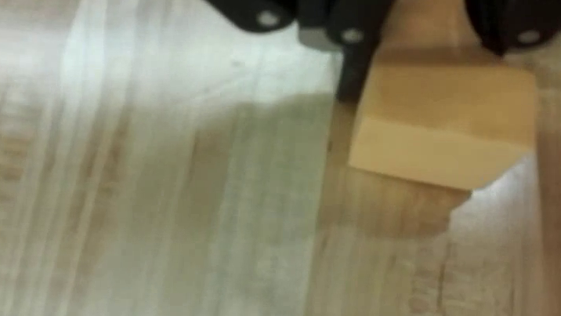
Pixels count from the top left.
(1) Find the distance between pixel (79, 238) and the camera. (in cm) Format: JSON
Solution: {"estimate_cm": 15.3}
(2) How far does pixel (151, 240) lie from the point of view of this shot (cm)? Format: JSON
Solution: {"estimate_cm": 15.3}
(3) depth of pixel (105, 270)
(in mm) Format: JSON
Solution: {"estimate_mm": 151}
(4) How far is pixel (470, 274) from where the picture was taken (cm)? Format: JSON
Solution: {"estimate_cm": 15.2}
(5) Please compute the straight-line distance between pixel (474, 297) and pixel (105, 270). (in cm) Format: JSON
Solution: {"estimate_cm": 9.5}
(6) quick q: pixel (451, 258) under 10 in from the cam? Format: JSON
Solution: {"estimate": true}
